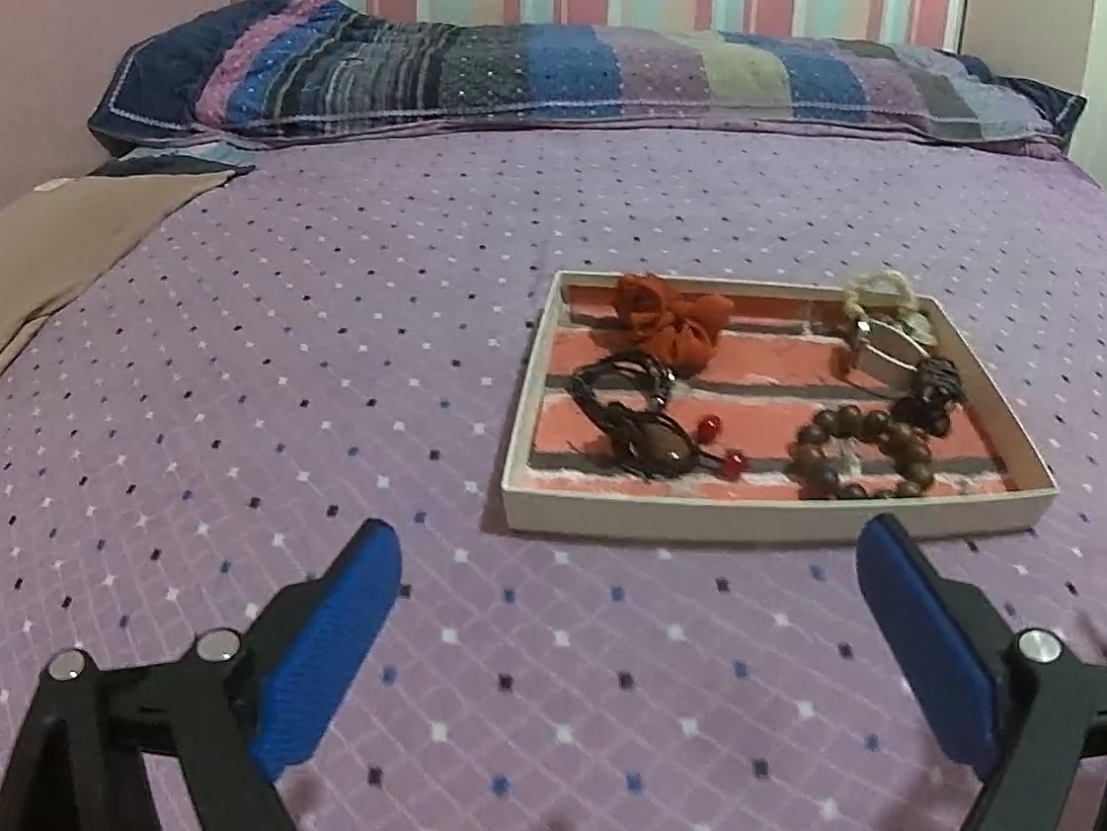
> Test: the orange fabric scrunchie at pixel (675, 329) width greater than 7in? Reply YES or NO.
NO.
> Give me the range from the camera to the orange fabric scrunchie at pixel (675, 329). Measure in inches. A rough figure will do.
Approximately 17in.
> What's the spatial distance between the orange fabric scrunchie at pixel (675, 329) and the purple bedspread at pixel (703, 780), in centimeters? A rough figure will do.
Approximately 31cm.
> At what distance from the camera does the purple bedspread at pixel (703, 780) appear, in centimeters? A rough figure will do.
Approximately 20cm.
